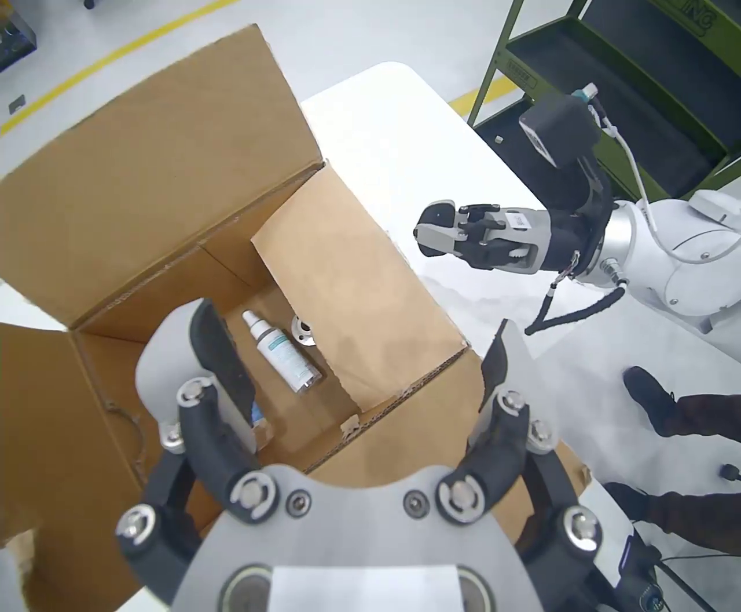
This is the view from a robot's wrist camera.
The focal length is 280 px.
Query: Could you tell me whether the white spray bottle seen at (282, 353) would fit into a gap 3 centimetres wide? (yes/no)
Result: No
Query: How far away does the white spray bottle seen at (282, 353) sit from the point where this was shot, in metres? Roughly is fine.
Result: Around 0.36 metres
